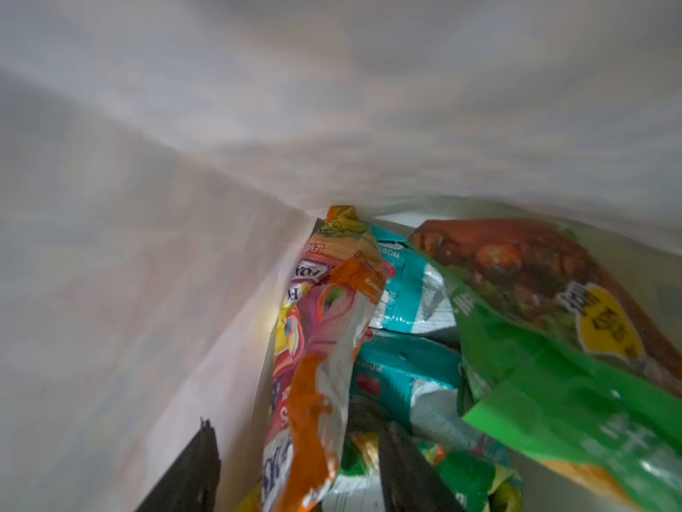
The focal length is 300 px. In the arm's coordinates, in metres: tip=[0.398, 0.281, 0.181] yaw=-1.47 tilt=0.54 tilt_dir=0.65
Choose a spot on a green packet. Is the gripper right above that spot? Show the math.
Green packet: pixel (570, 375)
Going straight down, the gripper lands at: (304, 427)
Offset right in the image ≈ 0.080 m
Offset up in the image ≈ 0.020 m
Image right, in the arm's axes = (cos(yaw), sin(yaw)) = (cos(-1.47), sin(-1.47)) = (0.101, -0.995)
Image up, in the arm's axes = (-sin(yaw), cos(yaw)) = (0.995, 0.101)
Move = offset right × image right + offset up × image up = 0.080 × (0.101, -0.995) + 0.020 × (0.995, 0.101) = (0.028, -0.078) m
Target = tip + move = (0.398, 0.281) + (0.028, -0.078) = (0.426, 0.203) m
Distance to move = √(0.028² + (-0.078)²) = 0.083 m
Lined up (within 0.02 m)? 0.083 ≥ 0.02, so no
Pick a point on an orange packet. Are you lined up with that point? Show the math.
Orange packet: pixel (313, 375)
Going straight down, the gripper lands at: (304, 427)
Offset right in the image ≈ 0.000 m
Offset up in the image ≈ 0.013 m
Image right, in the arm's axes = (cos(yaw), sin(yaw)) = (cos(-1.47), sin(-1.47)) = (0.101, -0.995)
Image up, in the arm's axes = (-sin(yaw), cos(yaw)) = (0.995, 0.101)
Move = offset right × image right + offset up × image up = 0.000 × (0.101, -0.995) + 0.013 × (0.995, 0.101) = (0.013, 0.001) m
Target = tip + move = (0.398, 0.281) + (0.013, 0.001) = (0.411, 0.282) m
Distance to move = √(0.013² + 0.001²) = 0.013 m
Lined up (within 0.02 m)? 0.013 < 0.02, so yes
